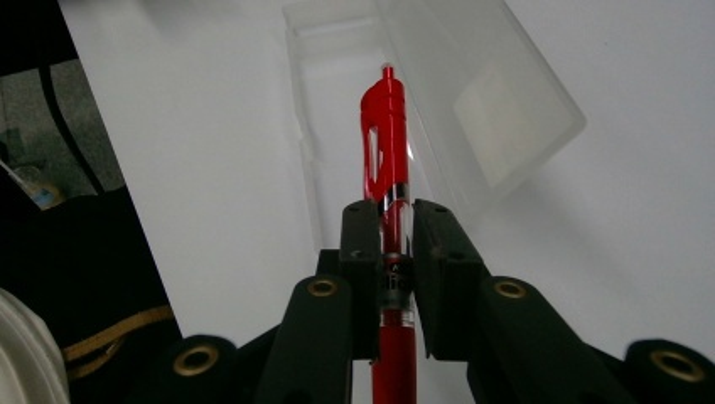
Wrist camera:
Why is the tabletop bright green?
It isn't green; it's white.
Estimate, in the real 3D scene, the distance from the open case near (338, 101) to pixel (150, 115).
134 mm
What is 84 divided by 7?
12
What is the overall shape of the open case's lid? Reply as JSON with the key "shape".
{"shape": "rectangular"}
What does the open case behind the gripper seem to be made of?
Translucent plastic
